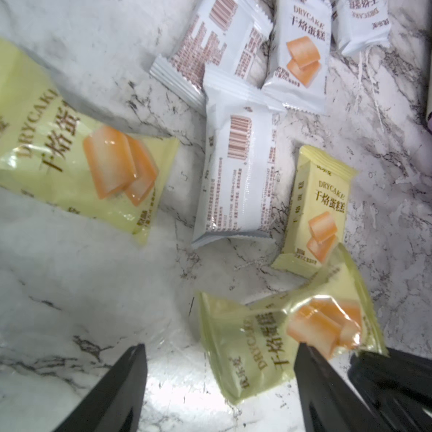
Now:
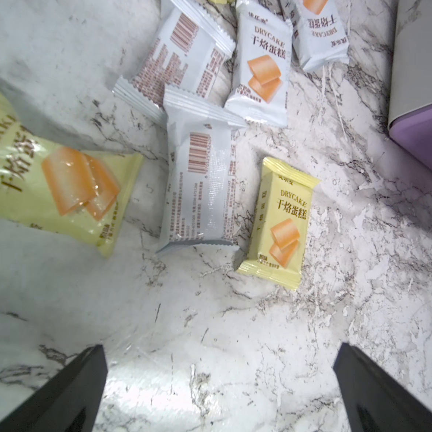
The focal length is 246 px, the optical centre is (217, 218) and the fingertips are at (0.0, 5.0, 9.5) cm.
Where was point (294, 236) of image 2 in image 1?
[332, 230]
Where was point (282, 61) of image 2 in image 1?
[321, 44]
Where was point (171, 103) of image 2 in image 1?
[210, 84]
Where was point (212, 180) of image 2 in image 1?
[251, 167]
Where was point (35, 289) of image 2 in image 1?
[70, 278]
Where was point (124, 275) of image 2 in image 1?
[158, 266]
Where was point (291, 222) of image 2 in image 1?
[329, 215]
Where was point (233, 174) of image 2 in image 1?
[272, 162]
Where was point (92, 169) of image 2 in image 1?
[132, 151]
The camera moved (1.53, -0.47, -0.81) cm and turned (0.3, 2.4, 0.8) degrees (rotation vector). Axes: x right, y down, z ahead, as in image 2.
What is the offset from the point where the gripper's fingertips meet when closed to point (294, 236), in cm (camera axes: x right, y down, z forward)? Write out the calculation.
Match in image 1: (332, 230)
Lens distortion: small
Without the rotation = (332, 230) rotated by (-0.3, -2.4, -0.8) degrees = (320, 230)
Shift in x = 320 - 294 = 26 px
Pixels from centre = 320 - 217 = 103 px
Depth = (focal length * move right - pixels from centre * move ahead) / shift = (246 * 1.53 - 103 * (-0.81)) / 26 = (376.38 - (-83.43)) / 26 = 459.81 / 26 = 17.7 cm
Right of the camera = (x - centre x) * depth / focal length = (294 - 217) * 17.7 / 246 = 5.5 cm
Down from the camera = (y - centre y) * depth / focal length = (236 - 218) * 17.7 / 246 = 1.3 cm
From the fingertips = (right, down, depth) - fingertips = (5.5, 1.3, 17.7) - (0.0, 5.0, 9.5) = (5.5, -3.7, 8.2) cm
Between the fingers? no
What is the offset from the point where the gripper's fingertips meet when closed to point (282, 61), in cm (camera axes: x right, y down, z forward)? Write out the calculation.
Match in image 1: (321, 44)
Lens distortion: small
Without the rotation = (321, 44) rotated by (-0.3, -2.4, -0.8) degrees = (306, 47)
Shift in x = 306 - 282 = 24 px
Pixels from centre = 306 - 217 = 89 px
Depth = (focal length * move right - pixels from centre * move ahead) / shift = (246 * 1.53 - 89 * (-0.81)) / 24 = (376.38 - (-72.09)) / 24 = 448.47 / 24 = 18.7 cm
Right of the camera: about 4.9 cm
Down from the camera: about -11.2 cm
From the fingertips = (right, down, depth) - fingertips = (4.9, -11.2, 18.7) - (0.0, 5.0, 9.5) = (4.9, -16.2, 9.2) cm
Between the fingers? no
